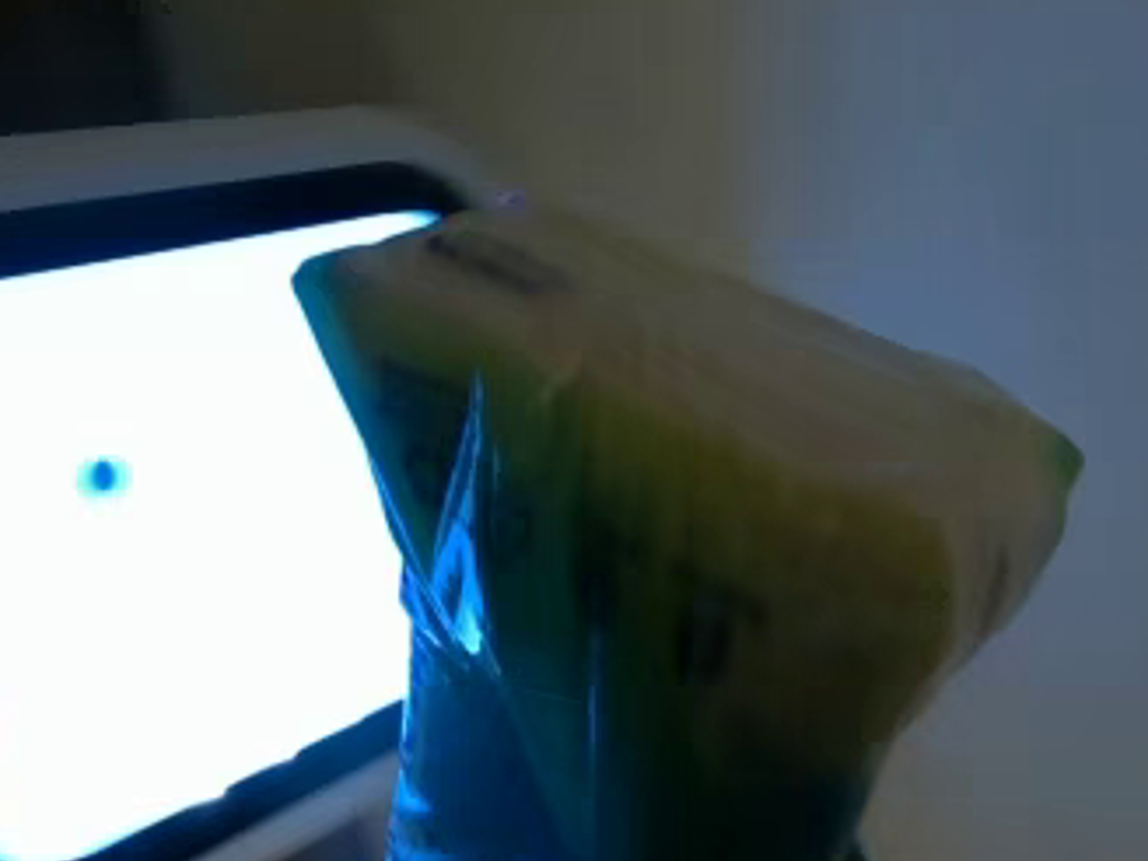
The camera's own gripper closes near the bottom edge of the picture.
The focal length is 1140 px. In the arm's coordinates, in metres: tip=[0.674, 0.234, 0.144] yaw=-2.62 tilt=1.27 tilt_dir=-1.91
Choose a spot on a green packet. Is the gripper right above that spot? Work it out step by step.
Green packet: pixel (729, 502)
Where the gripper would land: (67, 796)
Offset right in the picture ≈ -0.030 m (as if seen from straight overhead; perspective puts the point's pixel right of the landing spot)
Offset up in the picture ≈ 0.022 m
Picture right, in the arm's axes = (cos(yaw), sin(yaw)) = (cos(-2.62), sin(-2.62)) = (-0.867, -0.498)
Picture up, in the arm's axes = (-sin(yaw), cos(yaw)) = (0.498, -0.867)
Move = offset right * picture right + offset up * picture up = -0.030 * (-0.867, -0.498) + 0.022 * (0.498, -0.867) = (0.037, -0.004) m
Target = tip + move = (0.674, 0.234) + (0.037, -0.004) = (0.711, 0.230) m
Length of the move = sqrt(0.037^2 + (-0.004)^2) = 0.037 m
Lined up (within 0.02 m)? 0.037 >= 0.02, so no
